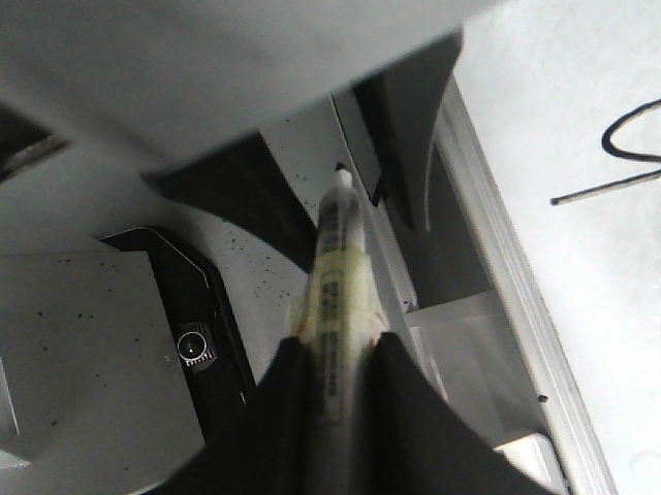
Input: Please report the distance between the lens and the spot at pixel <479, 194>. Roughly is fine.
Output: 27 cm.
Input: Please report the distance between the lens and the spot at pixel <547, 367>. Roughly is fine.
Output: 25 cm.
Input: Please report the distance between the lens and the spot at pixel <548, 213>. Roughly is fine.
Output: 25 cm.
